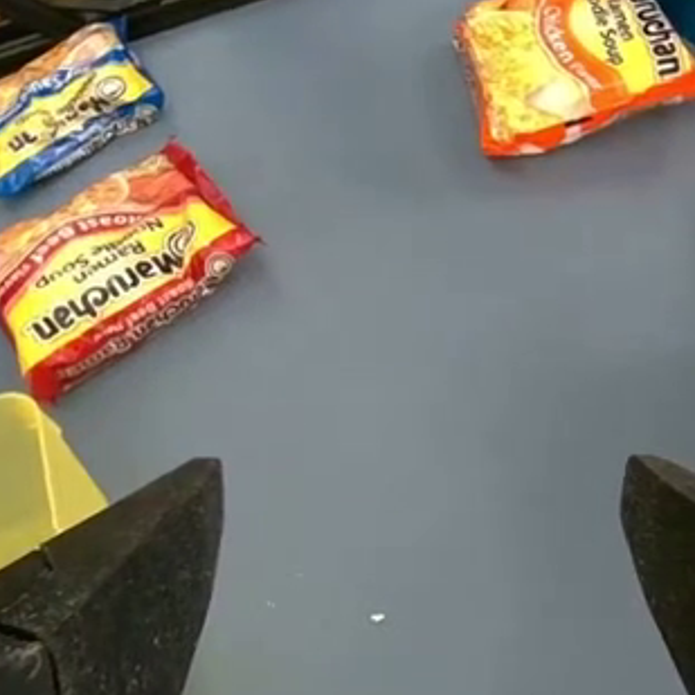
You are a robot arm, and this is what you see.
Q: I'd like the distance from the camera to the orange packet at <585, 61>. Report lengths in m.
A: 0.385 m.
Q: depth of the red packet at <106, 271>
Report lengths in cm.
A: 35.3 cm.
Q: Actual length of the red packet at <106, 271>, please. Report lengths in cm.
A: 13.0 cm.
